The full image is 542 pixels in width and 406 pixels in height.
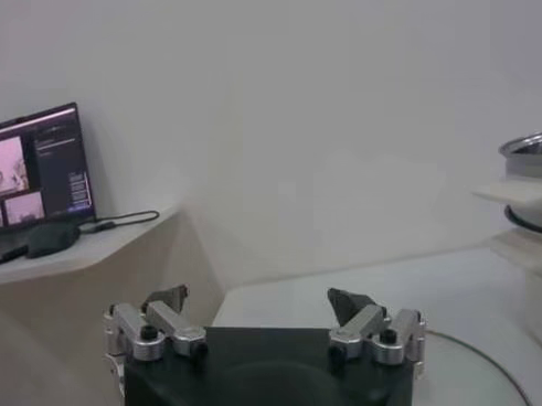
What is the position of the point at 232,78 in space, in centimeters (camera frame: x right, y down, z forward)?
(-7.7, -24.3, 70.8)

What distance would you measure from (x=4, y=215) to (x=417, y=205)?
2.858ft

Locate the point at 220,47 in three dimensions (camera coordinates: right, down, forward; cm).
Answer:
(-10.0, -30.1, 70.0)

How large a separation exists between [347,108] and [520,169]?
368 millimetres

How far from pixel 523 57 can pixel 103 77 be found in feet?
2.590

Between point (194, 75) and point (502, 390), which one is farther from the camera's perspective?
point (194, 75)

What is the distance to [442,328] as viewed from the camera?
49.6cm

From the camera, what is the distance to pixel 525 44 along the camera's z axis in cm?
64.6

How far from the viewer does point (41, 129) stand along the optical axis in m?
0.740

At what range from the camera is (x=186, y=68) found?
0.715 meters

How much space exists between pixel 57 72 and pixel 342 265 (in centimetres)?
72.7

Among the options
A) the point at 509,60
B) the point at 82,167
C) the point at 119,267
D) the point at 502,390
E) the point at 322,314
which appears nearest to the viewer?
the point at 502,390

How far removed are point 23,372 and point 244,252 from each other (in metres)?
0.694

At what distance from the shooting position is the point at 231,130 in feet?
2.386

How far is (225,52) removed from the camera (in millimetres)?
700

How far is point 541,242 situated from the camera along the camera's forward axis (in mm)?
364

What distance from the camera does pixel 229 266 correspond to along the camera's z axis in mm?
781

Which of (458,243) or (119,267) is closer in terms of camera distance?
(458,243)

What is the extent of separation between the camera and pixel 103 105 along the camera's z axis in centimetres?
74.8

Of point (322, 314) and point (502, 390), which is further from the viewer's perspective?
point (322, 314)

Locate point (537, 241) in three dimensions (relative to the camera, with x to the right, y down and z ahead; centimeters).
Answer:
(25.7, 3.7, 36.9)

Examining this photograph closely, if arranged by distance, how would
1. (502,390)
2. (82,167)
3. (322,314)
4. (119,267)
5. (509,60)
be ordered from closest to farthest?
(502,390), (322,314), (509,60), (82,167), (119,267)

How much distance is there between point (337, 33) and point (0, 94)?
0.737 meters
